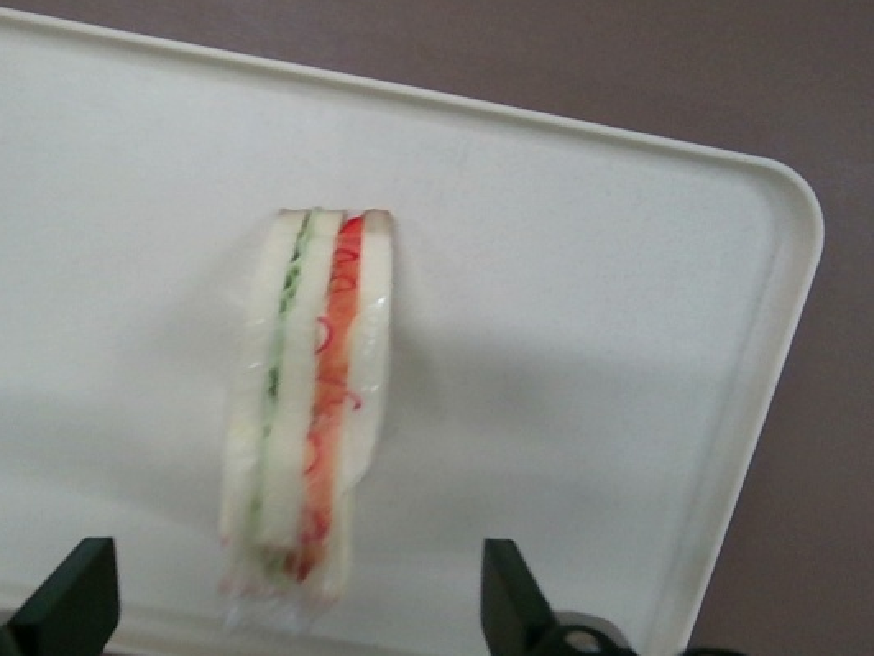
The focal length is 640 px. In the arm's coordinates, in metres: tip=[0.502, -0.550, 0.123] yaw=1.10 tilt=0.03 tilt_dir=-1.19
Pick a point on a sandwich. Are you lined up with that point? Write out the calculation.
Sandwich: at (309, 401)
Going straight down, the gripper lands at: (319, 470)
Error right in the picture ≈ -0.002 m
Error up in the picture ≈ 0.024 m
Picture right, in the arm's axes = (cos(yaw), sin(yaw)) = (cos(1.10), sin(1.10)) = (0.454, 0.891)
Picture up, in the arm's axes = (-sin(yaw), cos(yaw)) = (-0.891, 0.454)
Move = error right · picture right + error up · picture up = -0.002 · (0.454, 0.891) + 0.024 · (-0.891, 0.454) = (-0.022, 0.009) m
Target = tip + move = (0.502, -0.550) + (-0.022, 0.009) = (0.480, -0.541) m
Length of the move = √((-0.022)² + 0.009²) = 0.024 m
Lined up (within 0.02 m)? 0.024 ≥ 0.02, so no
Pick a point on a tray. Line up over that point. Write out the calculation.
Tray: at (22, 272)
Going straight down, the gripper lands at: (319, 470)
Error right in the picture ≈ -0.128 m
Error up in the picture ≈ 0.064 m
Picture right, in the arm's axes = (cos(yaw), sin(yaw)) = (cos(1.10), sin(1.10)) = (0.454, 0.891)
Picture up, in the arm's axes = (-sin(yaw), cos(yaw)) = (-0.891, 0.454)
Move = error right · picture right + error up · picture up = -0.128 · (0.454, 0.891) + 0.064 · (-0.891, 0.454) = (-0.115, -0.085) m
Target = tip + move = (0.502, -0.550) + (-0.115, -0.085) = (0.387, -0.635) m
Length of the move = √((-0.115)² + (-0.085)²) = 0.143 m
Lined up already (within 0.02 m)? 0.143 ≥ 0.02, so no
